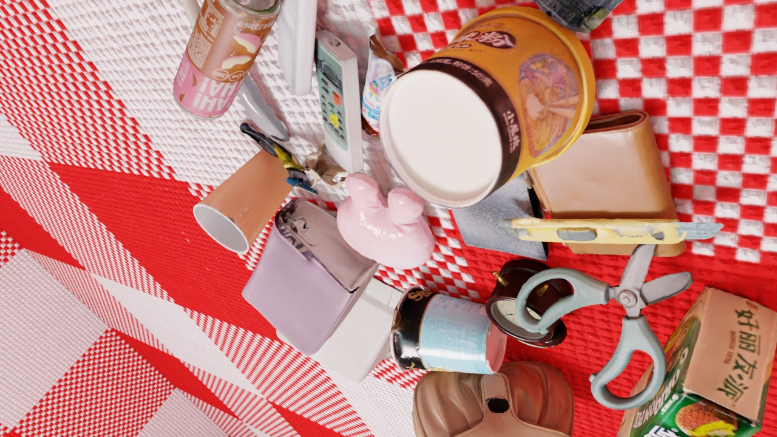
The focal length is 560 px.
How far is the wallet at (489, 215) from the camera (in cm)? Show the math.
Edge pixels: (452, 214), (541, 214)
Actual size across the line of sight ≈ 8.8 cm
Size in the image = 541 - 452 = 89 px
Distance = focal length × actual size / size in the image = 560 × 8.8 / 89 = 55.4 cm
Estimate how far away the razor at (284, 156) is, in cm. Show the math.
Edge pixels: (246, 122), (312, 193)
Actual size across the line of sight ≈ 11.1 cm
Size in the image = √((312 - 246)² + (193 - 122)²) = 97 px
Distance = focal length × actual size / size in the image = 560 × 11.1 / 97 = 64.1 cm
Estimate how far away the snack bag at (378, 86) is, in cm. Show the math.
Edge pixels: (383, 45), (371, 136)
Actual size across the line of sight ≈ 8.2 cm
Size in the image = √((383 - 371)² + (136 - 45)²) = 92 px
Distance = focal length × actual size / size in the image = 560 × 8.2 / 92 = 49.9 cm
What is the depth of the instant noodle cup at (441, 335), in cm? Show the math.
Edge pixels: (390, 335), (506, 335)
Actual size across the line of sight ≈ 14.5 cm
Size in the image = 506 - 390 = 116 px
Distance = focal length × actual size / size in the image = 560 × 14.5 / 116 = 70.0 cm
